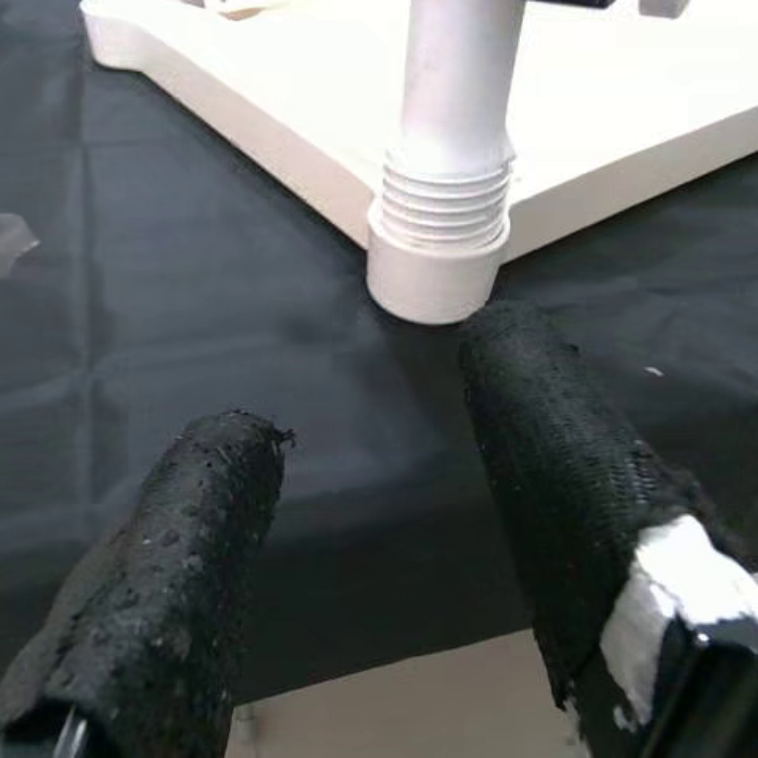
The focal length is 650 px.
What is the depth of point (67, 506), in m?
0.182
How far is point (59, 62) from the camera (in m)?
0.411
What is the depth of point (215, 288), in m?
0.252
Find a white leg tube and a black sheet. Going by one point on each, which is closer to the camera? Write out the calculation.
White leg tube: at (439, 210), depth ≈ 20.4 cm
Black sheet: at (181, 293), depth ≈ 25.0 cm
Comparison: 20.4 < 25.0
Answer: white leg tube
